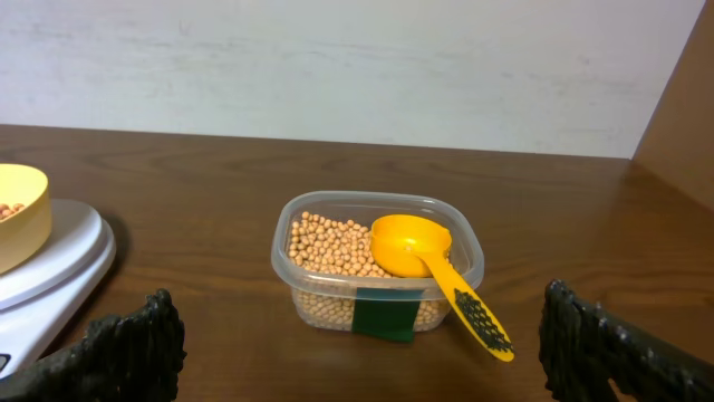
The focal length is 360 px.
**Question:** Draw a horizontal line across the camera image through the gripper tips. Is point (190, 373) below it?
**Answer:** Yes.

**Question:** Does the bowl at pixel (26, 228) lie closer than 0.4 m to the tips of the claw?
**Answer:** yes

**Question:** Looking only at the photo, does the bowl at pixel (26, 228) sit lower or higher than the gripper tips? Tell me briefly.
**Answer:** The bowl at pixel (26, 228) is higher in the photo.

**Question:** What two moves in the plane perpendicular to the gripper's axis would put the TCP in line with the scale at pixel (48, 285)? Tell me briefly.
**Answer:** Move 0.228 m left and 0.098 m down.

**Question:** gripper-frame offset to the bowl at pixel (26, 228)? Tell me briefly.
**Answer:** Go 0.241 m left, 0.057 m down and 0.156 m forward.

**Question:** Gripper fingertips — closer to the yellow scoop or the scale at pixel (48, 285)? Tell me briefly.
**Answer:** The yellow scoop is nearest.

